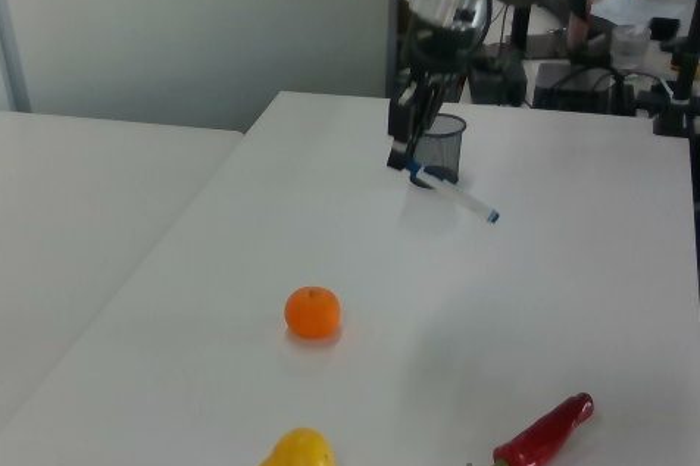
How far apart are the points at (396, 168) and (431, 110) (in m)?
0.079
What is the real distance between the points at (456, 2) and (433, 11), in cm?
2.6
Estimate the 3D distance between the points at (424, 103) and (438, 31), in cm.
8.3
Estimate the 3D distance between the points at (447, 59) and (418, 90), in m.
0.046
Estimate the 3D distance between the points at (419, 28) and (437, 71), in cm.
5.1
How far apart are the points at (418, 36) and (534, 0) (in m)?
0.167
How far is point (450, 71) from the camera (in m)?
1.024
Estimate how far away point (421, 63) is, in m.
1.021
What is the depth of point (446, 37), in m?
1.000
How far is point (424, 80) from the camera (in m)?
1.031
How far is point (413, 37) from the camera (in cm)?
101.9
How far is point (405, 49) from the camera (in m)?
1.035
